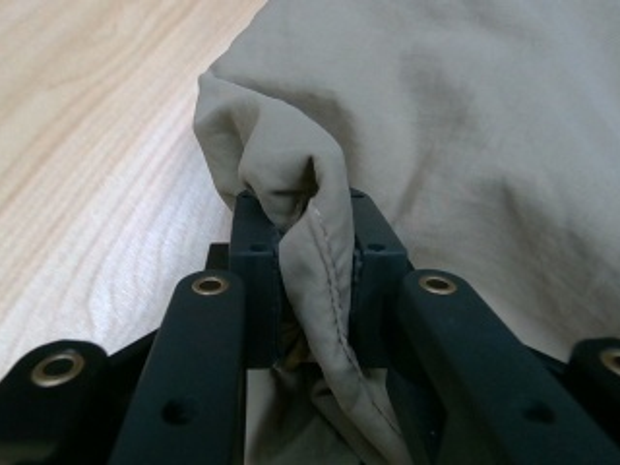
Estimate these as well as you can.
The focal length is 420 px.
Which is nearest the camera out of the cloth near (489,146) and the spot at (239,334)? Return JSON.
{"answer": "spot at (239,334)"}
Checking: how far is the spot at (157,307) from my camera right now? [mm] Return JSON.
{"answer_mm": 128}
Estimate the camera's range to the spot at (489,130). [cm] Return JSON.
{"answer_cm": 11.9}
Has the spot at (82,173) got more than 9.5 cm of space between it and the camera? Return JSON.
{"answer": true}
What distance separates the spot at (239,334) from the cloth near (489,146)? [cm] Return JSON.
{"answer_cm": 8.8}
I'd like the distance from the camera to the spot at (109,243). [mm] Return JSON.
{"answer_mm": 135}
